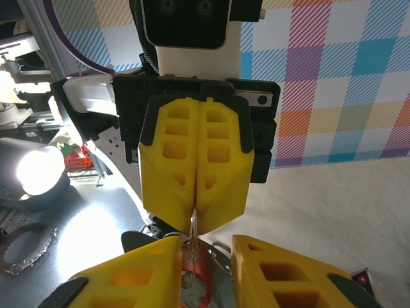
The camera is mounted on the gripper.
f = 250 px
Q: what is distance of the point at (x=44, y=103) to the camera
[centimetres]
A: Its depth is about 118.4 cm.
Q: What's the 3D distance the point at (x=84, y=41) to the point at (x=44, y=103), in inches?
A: Around 29.7 in, point to point.
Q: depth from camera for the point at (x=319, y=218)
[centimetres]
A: Around 61.6 cm.
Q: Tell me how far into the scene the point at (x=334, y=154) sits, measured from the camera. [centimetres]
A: I'd estimate 82.4 cm.
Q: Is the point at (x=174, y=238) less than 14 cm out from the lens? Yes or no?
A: Yes.
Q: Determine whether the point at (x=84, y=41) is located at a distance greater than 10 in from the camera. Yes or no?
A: Yes.
